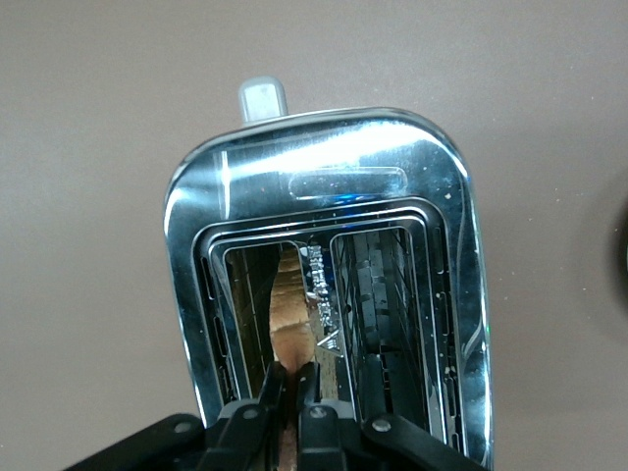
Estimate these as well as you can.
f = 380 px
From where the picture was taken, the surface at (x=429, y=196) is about 16.7 cm away.
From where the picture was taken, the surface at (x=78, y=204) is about 37.6 cm away.
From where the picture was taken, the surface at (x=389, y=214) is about 16.9 cm away.
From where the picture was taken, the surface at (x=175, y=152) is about 35.8 cm away.
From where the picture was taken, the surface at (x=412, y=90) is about 32.9 cm away.
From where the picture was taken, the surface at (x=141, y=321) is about 39.4 cm away.
